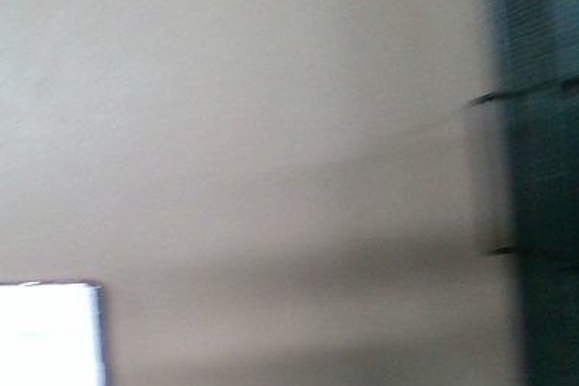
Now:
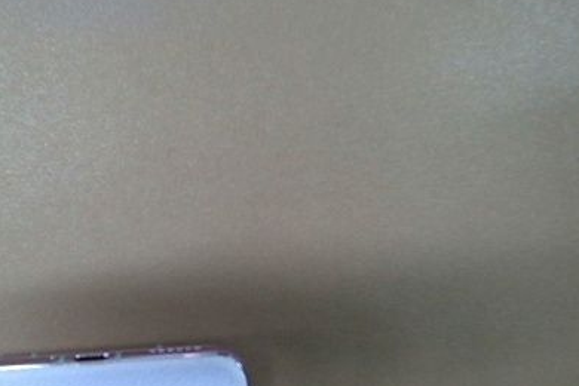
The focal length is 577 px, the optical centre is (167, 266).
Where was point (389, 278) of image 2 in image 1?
[163, 259]
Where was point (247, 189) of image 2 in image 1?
[99, 217]
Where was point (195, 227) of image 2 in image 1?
[76, 233]
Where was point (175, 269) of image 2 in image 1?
[67, 251]
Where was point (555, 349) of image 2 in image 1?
[241, 296]
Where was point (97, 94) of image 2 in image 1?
[33, 172]
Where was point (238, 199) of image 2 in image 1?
[95, 221]
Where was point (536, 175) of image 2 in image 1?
[234, 216]
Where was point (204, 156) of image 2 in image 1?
[80, 201]
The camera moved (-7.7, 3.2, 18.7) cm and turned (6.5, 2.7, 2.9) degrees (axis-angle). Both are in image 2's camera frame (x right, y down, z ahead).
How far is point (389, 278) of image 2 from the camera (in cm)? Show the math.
Same point in image 1: (163, 259)
Lens distortion: small
Corrected for the turn = (163, 259) rotated by (-6.5, -2.7, -2.9) degrees = (137, 326)
Parallax in x = 137 - 389 = -252 px
Pixels from centre = 137 - 167 = -30 px
Depth = (focal length * move right - pixels from centre * move ahead) / parallax = (577 * (-7.7) - (-30) * 18.7) / (-252) = (-4442.9 - (-561)) / (-252) = -3881.9 / (-252) = 15.4 cm
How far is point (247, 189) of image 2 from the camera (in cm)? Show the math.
Same point in image 1: (99, 217)
Lens distortion: small
Corrected for the turn = (99, 217) rotated by (-6.5, -2.7, -2.9) degrees = (71, 287)
Parallax in x = 71 - 247 = -176 px
Pixels from centre = 71 - 167 = -96 px
Depth = (focal length * move right - pixels from centre * move ahead) / parallax = (577 * (-7.7) - (-96) * 18.7) / (-176) = (-4442.9 - (-1795.2)) / (-176) = -2647.7 / (-176) = 15.0 cm
